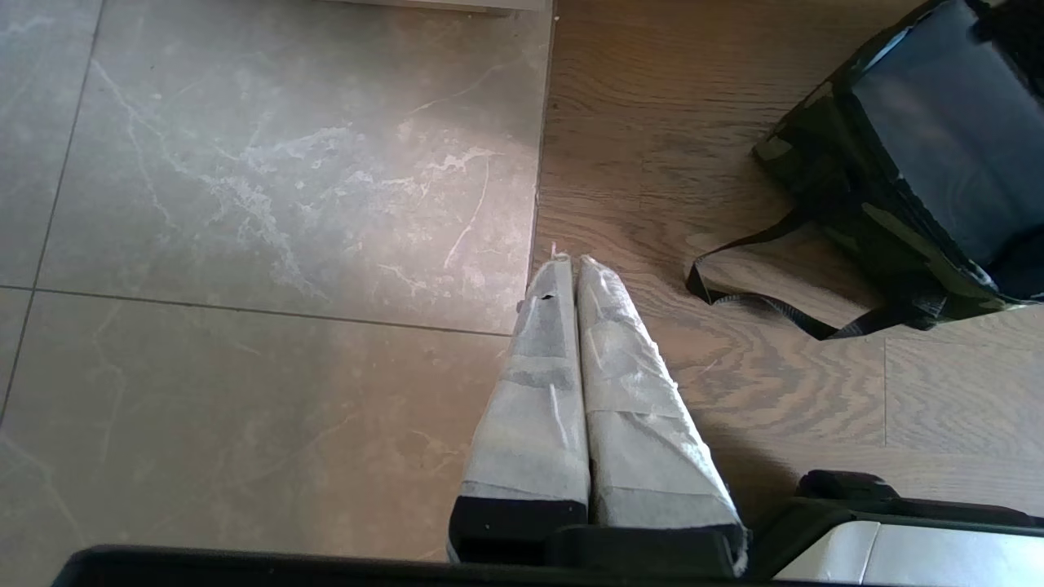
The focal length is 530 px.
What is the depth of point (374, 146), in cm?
66.9
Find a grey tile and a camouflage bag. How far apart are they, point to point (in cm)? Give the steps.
Grey tile: pixel (303, 169), depth ≈ 66.2 cm
Camouflage bag: pixel (864, 149), depth ≈ 50.7 cm
Offset in the image plane ≈ 60.9 cm
Depth offset = 66.2 - 50.7 = 15.5 cm
Distance = √(offset in the image plane² + depth offset²) = √(60.9² + 15.5²) = 62.8 cm
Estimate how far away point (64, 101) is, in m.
0.68
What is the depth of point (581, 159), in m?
0.67
